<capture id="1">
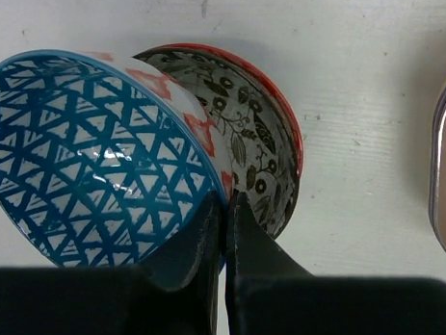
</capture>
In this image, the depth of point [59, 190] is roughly 18.8 centimeters.
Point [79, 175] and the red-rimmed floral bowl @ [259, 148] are 9.0 centimeters apart.
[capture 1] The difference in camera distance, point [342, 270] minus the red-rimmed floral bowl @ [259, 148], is 10.4 centimeters.
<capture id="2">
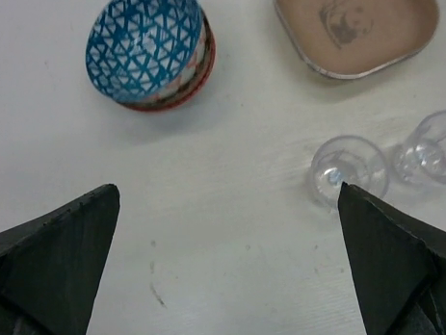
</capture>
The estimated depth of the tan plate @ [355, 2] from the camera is 38.4 centimeters.
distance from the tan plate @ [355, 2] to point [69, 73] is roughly 32.2 centimeters
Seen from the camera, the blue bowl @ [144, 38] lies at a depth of 37.3 centimeters.
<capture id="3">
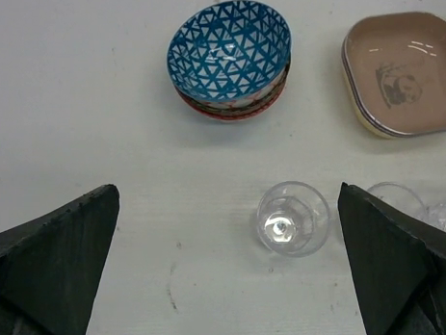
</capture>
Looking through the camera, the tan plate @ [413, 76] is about 42.1 centimeters away.
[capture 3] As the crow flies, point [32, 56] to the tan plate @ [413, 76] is 43.9 centimeters.
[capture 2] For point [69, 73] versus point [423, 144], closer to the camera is point [423, 144].
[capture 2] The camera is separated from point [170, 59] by 36.6 centimeters.
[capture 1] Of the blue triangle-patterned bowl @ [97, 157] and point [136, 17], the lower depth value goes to the blue triangle-patterned bowl @ [97, 157].
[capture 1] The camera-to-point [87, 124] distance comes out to 18.2 centimeters.
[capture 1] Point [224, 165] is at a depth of 13.7 centimeters.
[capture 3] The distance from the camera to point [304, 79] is 43.1 centimeters.
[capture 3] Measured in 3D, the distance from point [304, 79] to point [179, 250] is 23.7 centimeters.
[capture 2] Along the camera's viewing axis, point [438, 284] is 7.2 centimeters out.
